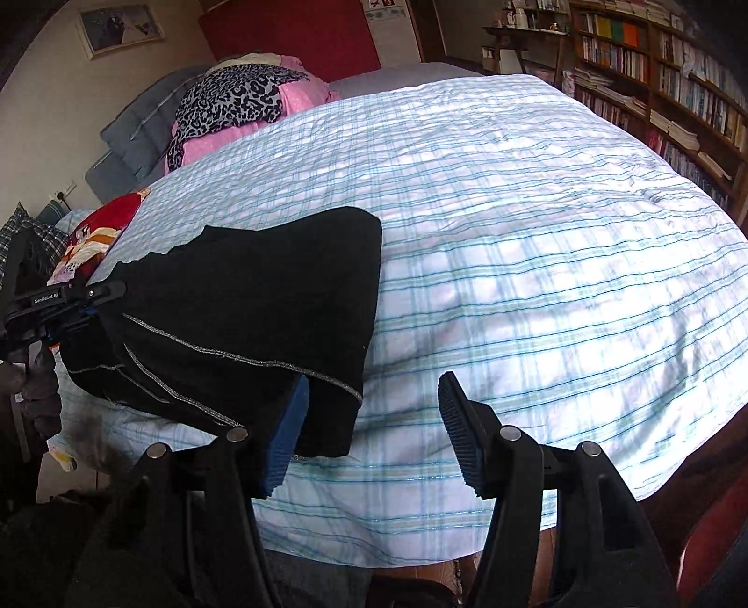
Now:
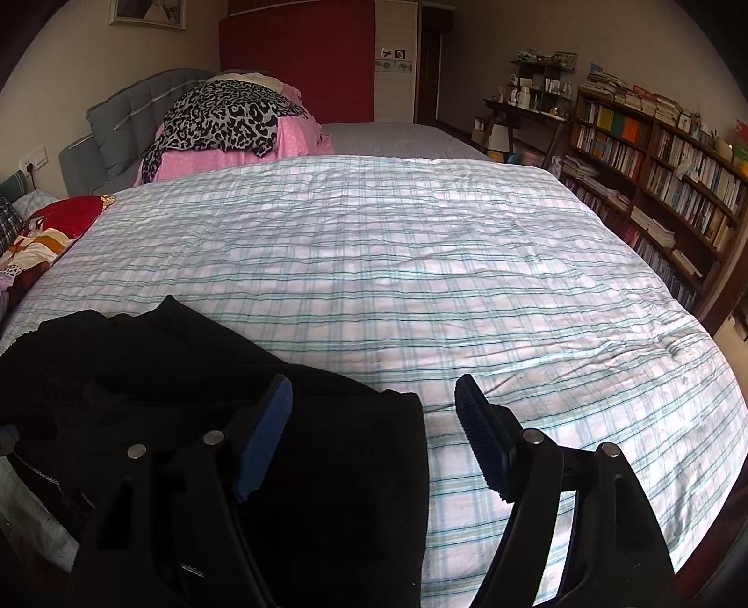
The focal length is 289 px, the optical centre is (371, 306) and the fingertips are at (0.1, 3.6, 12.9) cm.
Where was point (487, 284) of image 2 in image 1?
[451, 162]
